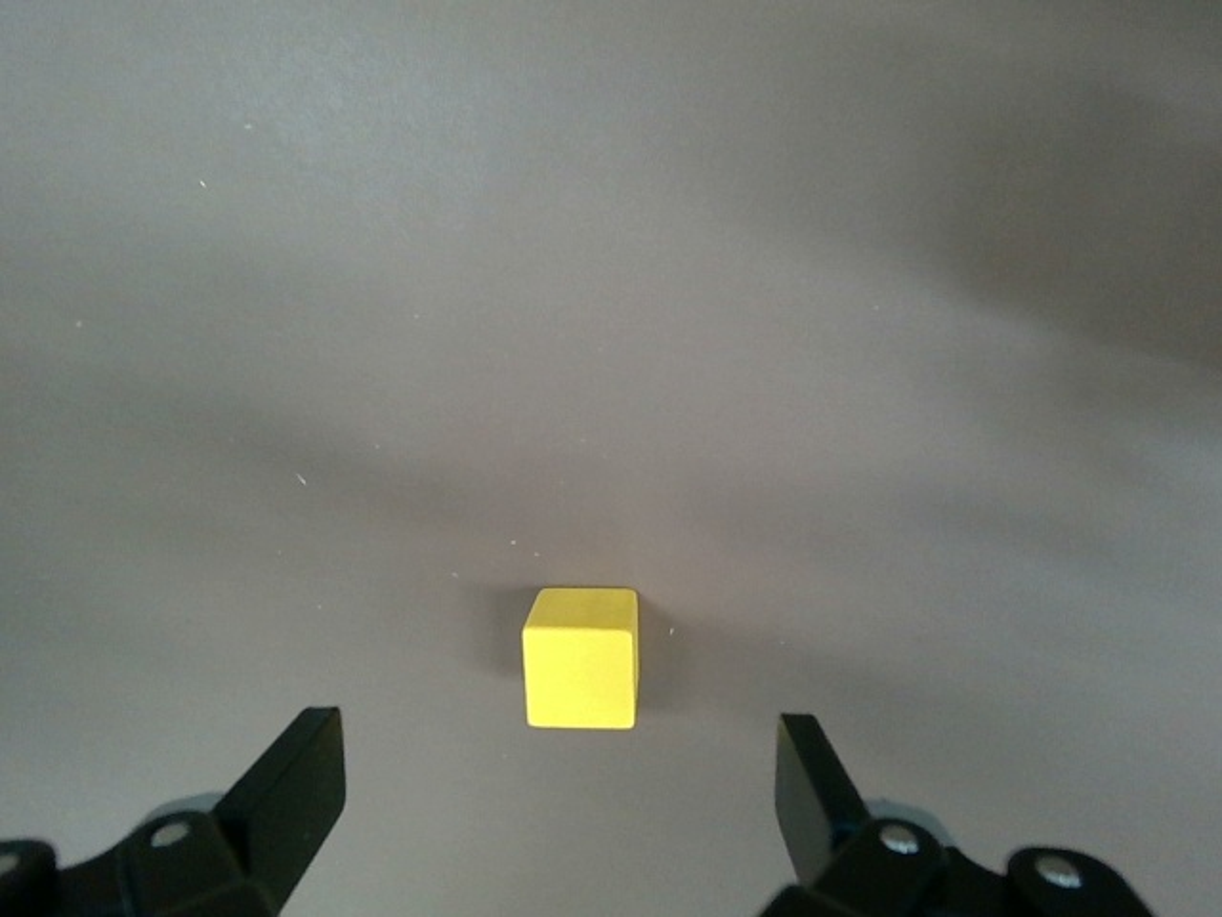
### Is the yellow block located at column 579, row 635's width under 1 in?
No.

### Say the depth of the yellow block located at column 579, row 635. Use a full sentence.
In this image, the depth of the yellow block located at column 579, row 635 is roughly 0.325 m.

